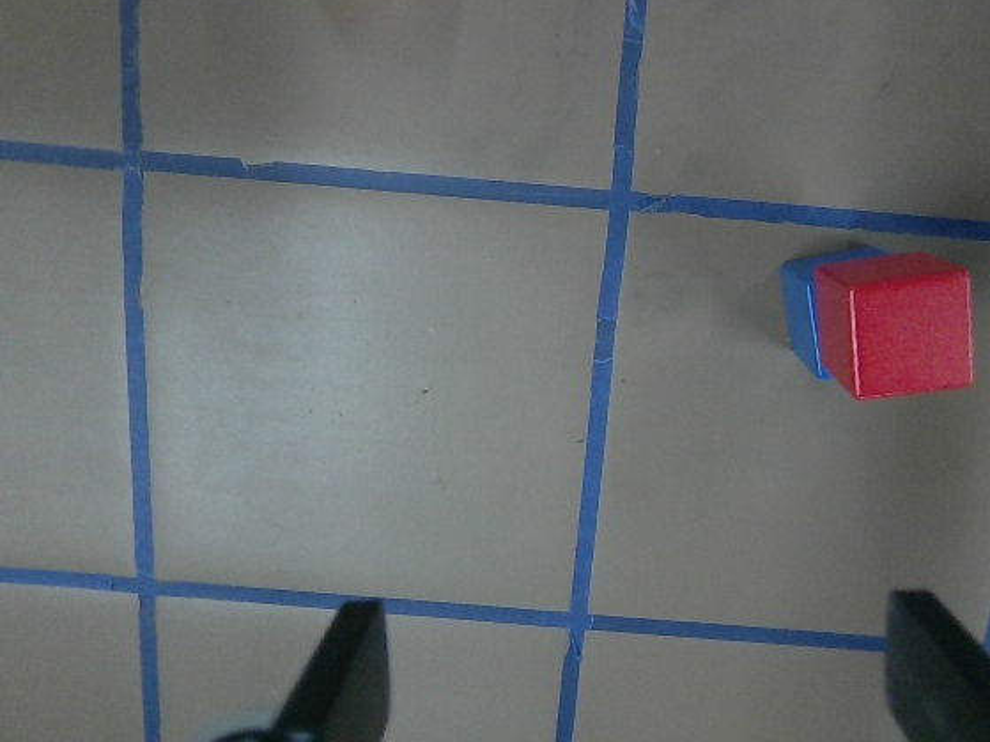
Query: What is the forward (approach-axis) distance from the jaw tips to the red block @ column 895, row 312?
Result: 17.5 cm
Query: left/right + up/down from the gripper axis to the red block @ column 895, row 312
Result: Right: 11.7 cm, up: 4.0 cm
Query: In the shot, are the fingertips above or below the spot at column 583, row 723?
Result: Above
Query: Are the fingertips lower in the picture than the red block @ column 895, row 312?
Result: Yes
